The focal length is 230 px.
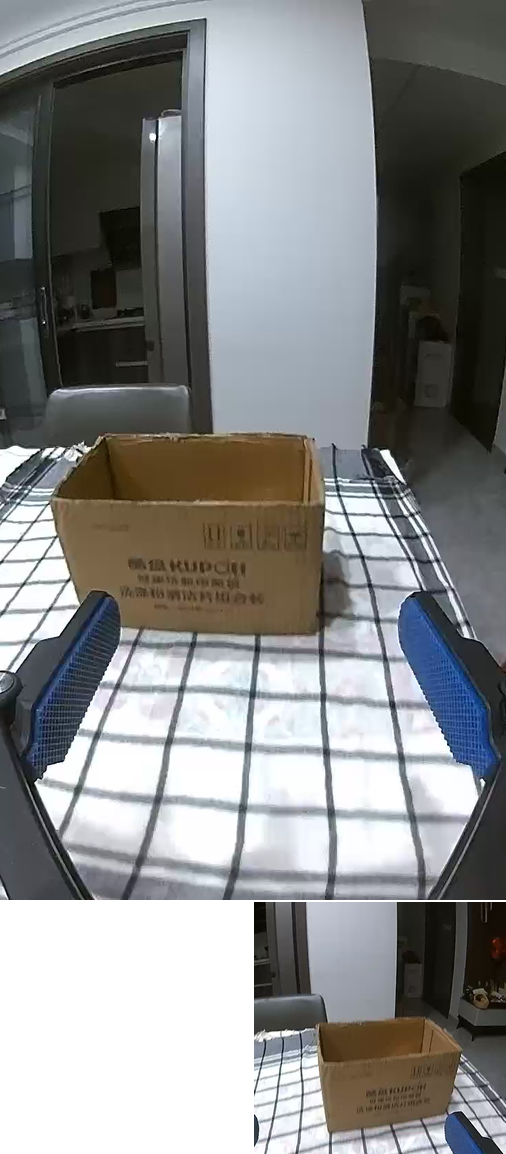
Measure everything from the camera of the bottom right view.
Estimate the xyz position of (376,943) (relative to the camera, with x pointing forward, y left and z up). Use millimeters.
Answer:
(1463, 13, 576)

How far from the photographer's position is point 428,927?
3358 millimetres

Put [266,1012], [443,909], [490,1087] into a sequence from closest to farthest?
[490,1087]
[266,1012]
[443,909]

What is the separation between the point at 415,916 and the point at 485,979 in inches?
68.37

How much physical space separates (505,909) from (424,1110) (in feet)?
9.518

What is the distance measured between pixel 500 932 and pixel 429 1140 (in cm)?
281.2

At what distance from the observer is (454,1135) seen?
0.322 ft

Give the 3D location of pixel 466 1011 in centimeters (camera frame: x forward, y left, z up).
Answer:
(252.5, -101.1, 20.0)

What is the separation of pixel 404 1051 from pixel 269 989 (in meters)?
3.228

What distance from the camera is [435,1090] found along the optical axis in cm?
38.2

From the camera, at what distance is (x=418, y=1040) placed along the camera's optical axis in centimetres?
50.4

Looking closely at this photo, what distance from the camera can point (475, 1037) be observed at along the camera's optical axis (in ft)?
8.283

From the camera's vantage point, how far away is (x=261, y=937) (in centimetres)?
314.4

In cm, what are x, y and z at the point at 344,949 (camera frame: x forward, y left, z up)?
(143.1, 22.6, 52.3)

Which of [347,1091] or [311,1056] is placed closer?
[347,1091]

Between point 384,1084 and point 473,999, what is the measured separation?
7.629 feet

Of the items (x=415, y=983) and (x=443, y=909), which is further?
(x=415, y=983)

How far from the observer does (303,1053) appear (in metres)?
0.630

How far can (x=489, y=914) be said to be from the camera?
2.241m

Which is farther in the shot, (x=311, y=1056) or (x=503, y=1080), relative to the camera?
(x=503, y=1080)

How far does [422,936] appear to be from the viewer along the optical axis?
3.648 meters

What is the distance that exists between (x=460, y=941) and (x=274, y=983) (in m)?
2.174

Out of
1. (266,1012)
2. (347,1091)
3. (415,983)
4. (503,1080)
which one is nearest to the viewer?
(347,1091)
